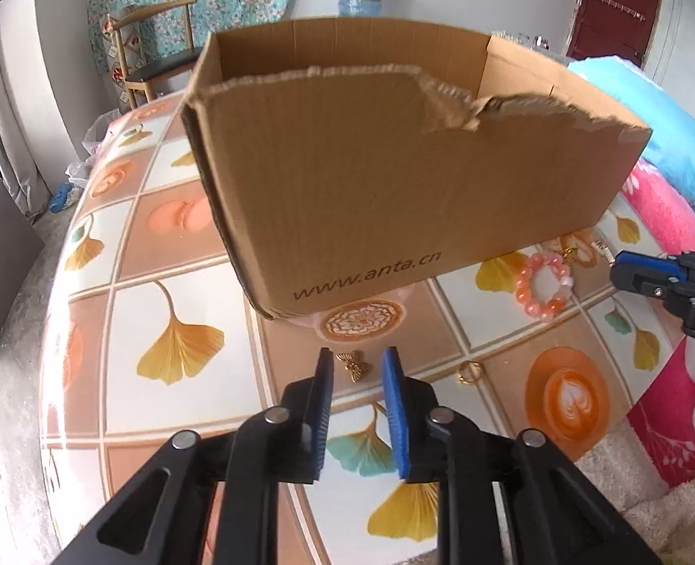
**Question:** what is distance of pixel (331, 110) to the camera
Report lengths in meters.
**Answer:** It's 0.068 meters away.

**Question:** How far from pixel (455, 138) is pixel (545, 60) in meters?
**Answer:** Around 0.247 meters.

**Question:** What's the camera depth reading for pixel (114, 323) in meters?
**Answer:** I'd say 0.139 meters.

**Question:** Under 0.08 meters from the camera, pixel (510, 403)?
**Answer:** nope

